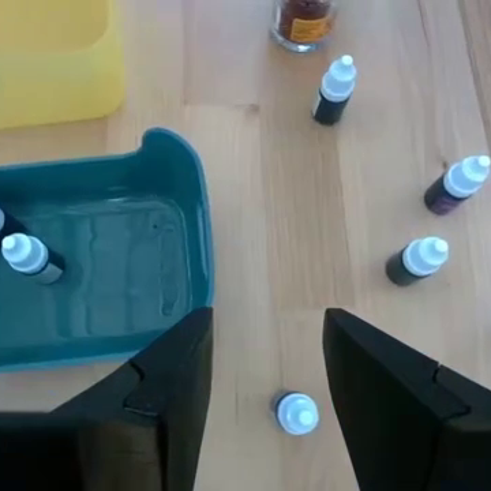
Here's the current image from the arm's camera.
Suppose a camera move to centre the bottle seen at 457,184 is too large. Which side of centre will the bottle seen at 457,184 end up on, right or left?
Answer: left
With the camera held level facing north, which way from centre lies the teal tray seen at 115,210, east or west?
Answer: west
